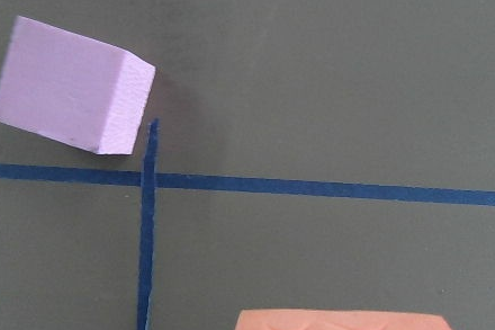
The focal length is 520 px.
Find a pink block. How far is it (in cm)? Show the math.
Location: (71, 88)
Opposite edges: (3, 66), (143, 111)
Apparent size = √((143 − 3)² + (111 − 66)²) = 147 px
Actual size ≈ 8.3 cm
Distance from the camera = focal length × actual size ÷ apparent size = 520 × 8.3 ÷ 147 = 29.4 cm
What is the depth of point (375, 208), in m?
0.357
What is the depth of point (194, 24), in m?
0.350
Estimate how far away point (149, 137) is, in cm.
35.1
